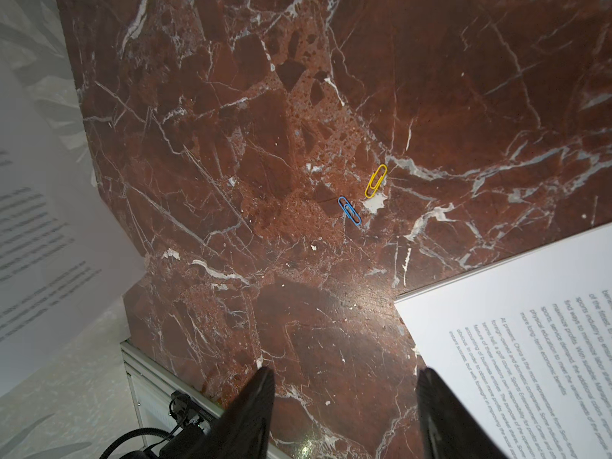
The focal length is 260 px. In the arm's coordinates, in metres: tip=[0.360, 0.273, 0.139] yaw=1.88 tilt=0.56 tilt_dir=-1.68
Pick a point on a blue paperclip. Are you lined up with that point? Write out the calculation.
Blue paperclip: at (343, 201)
Going straight down, the gripper lands at: (427, 263)
Gap right in the image ~ -0.075 m
Gap up in the image ~ 0.041 m
Image right, in the arm's axes = (cos(yaw), sin(yaw)) = (cos(1.88), sin(1.88)) = (-0.304, 0.953)
Image up, in the arm's axes = (-sin(yaw), cos(yaw)) = (-0.953, -0.304)
Move = gap right * image right + gap up * image up = -0.075 * (-0.304, 0.953) + 0.041 * (-0.953, -0.304) = (-0.016, -0.084) m
New position = tip + move = (0.360, 0.273) + (-0.016, -0.084) = (0.344, 0.189) m
Distance to move = sqrt((-0.016)**2 + (-0.084)**2) = 0.086 m
Lined up (within 0.02 m)? 0.086 >= 0.02, so no
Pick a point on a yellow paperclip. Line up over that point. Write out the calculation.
Yellow paperclip: at (381, 166)
Going straight down, the gripper lands at: (427, 263)
Gap right in the image ~ -0.041 m
Gap up in the image ~ 0.070 m
Image right, in the arm's axes = (cos(yaw), sin(yaw)) = (cos(1.88), sin(1.88)) = (-0.304, 0.953)
Image up, in the arm's axes = (-sin(yaw), cos(yaw)) = (-0.953, -0.304)
Move = gap right * image right + gap up * image up = -0.041 * (-0.304, 0.953) + 0.070 * (-0.953, -0.304) = (-0.054, -0.060) m
New position = tip + move = (0.360, 0.273) + (-0.054, -0.060) = (0.306, 0.213) m
Distance to move = sqrt((-0.054)**2 + (-0.060)**2) = 0.081 m
Already lined up (within 0.02 m)? 0.081 >= 0.02, so no
